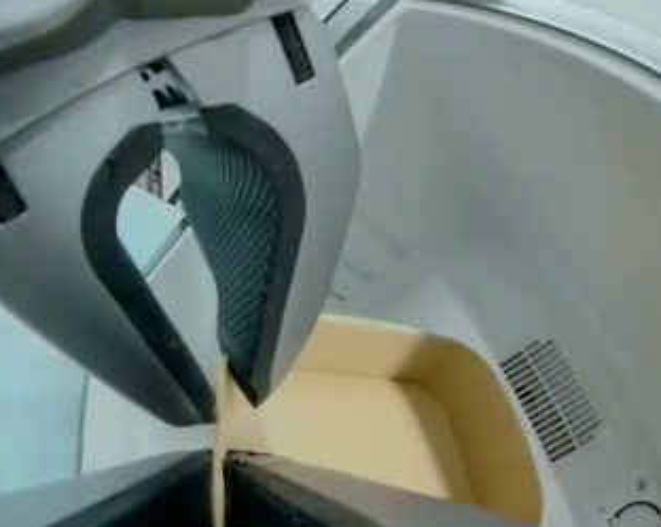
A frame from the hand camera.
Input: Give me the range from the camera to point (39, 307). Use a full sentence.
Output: In camera coordinates, point (39, 307) has a depth of 0.057m.
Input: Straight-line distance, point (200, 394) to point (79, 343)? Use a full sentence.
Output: Point (79, 343) lies at a distance from point (200, 394) of about 0.046m.
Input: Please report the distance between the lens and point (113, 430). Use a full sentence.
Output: From the lens, point (113, 430) is about 0.237m away.
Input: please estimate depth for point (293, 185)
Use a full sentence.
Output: The camera depth at point (293, 185) is 0.097m.
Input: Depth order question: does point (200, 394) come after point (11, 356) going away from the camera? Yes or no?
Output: no
